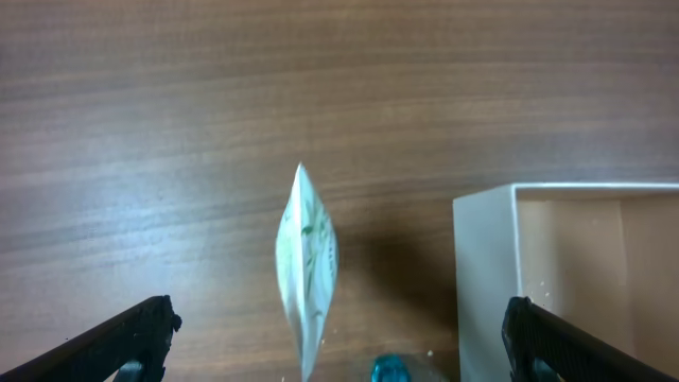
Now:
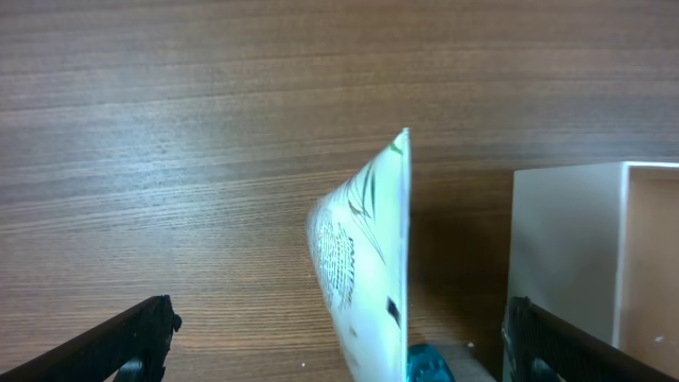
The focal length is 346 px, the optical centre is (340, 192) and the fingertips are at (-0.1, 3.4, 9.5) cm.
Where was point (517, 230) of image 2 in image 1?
[458, 248]
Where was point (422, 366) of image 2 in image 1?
[385, 373]
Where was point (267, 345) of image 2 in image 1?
[250, 364]
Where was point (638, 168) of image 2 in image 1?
[522, 188]
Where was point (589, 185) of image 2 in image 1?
[495, 205]
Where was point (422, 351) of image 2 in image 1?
[387, 360]
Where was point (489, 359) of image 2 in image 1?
[446, 366]
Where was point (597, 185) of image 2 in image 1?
[499, 204]
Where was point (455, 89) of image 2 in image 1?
[399, 136]
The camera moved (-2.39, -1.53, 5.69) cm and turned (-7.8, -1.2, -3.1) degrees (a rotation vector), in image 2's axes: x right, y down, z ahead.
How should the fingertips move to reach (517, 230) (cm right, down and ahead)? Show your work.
Match in image 1: (458, 248)
Lens distortion: small
Corrected for the turn = (458, 248) rotated by (7.8, 1.2, 3.1) degrees = (463, 207)
Shift in x = 463 - 517 = -54 px
Pixels from centre = 463 - 340 = 123 px
Depth = (focal length × move right - pixels from centre × move ahead) / shift = (346 × (-2.39) - 123 × 5.69) / (-54) = (-826.94 - 699.87) / (-54) = -1526.81 / (-54) = 28.3 cm
Right of the camera ≈ 14.6 cm
Down from the camera ≈ 3.2 cm
Offset = (right, down, depth) - fingertips = (14.6, 3.2, 28.3) - (-0.1, 3.4, 9.5) = (14.7, -0.2, 18.8) cm
Between the fingers? no
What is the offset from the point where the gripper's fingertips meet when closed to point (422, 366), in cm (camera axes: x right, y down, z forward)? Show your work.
Match in image 1: (385, 373)
Lens distortion: small
Corrected for the turn = (385, 373) rotated by (7.8, 1.2, 3.1) degrees = (381, 319)
Shift in y = 319 - 366 = -47 px
Pixels from centre = 319 - 192 = 127 px
Depth = (focal length × move down - pixels from centre × move ahead) / shift = (346 × (-1.53) - 127 × 5.69) / (-47) = (-529.38 - 722.63) / (-47) = -1252.01 / (-47) = 26.6 cm
Right of the camera ≈ 6.4 cm
Down from the camera ≈ 13.6 cm
Offset = (right, down, depth) - fingertips = (6.4, 13.6, 26.6) - (-0.1, 3.4, 9.5) = (6.5, 10.2, 17.1) cm
Between the fingers? no
